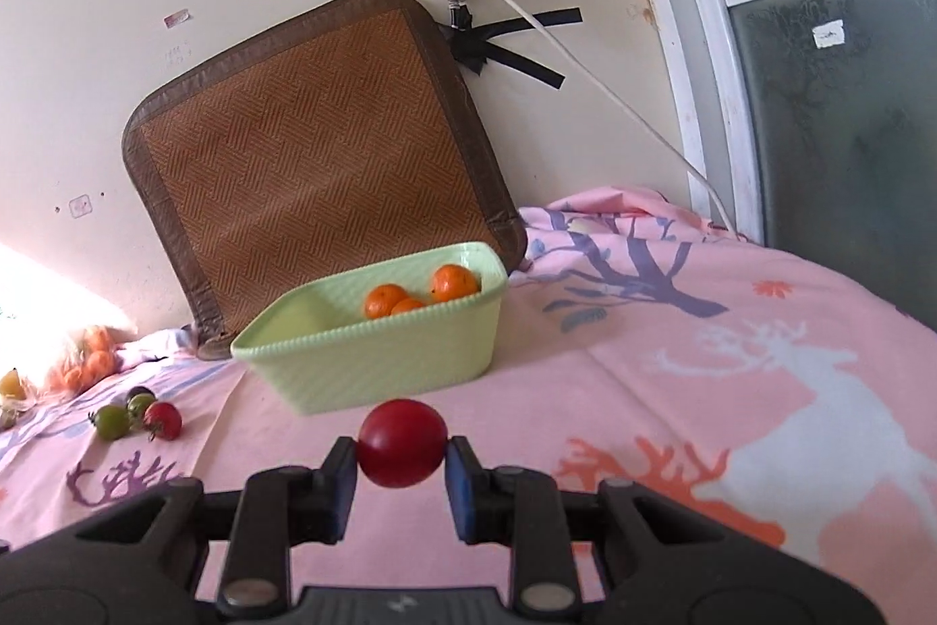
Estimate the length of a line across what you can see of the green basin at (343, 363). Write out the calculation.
Actual size ≈ 14.8 cm
Opposite edges: (249, 365), (500, 303)
Size in the image = √((500 − 249)² + (365 − 303)²) = 259 px
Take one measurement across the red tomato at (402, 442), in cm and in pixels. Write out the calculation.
Actual size ≈ 2.6 cm
Opposite edges: (402, 399), (402, 488)
Size in the image = 488 − 399 = 89 px
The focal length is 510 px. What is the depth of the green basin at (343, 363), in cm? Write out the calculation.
Distance = focal length × actual size / size in the image = 510 × 14.8 / 259 = 29.1 cm
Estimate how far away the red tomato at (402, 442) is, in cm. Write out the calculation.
Distance = focal length × actual size / size in the image = 510 × 2.6 / 89 = 14.9 cm
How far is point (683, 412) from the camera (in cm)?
20.2
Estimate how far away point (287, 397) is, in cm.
30.3
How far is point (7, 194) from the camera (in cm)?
51.9
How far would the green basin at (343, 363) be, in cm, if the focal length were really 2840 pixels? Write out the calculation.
Distance = focal length × actual size / size in the image = 2840 × 14.8 / 259 = 162.3 cm
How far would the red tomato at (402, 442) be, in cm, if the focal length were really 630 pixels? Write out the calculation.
Distance = focal length × actual size / size in the image = 630 × 2.6 / 89 = 18.4 cm
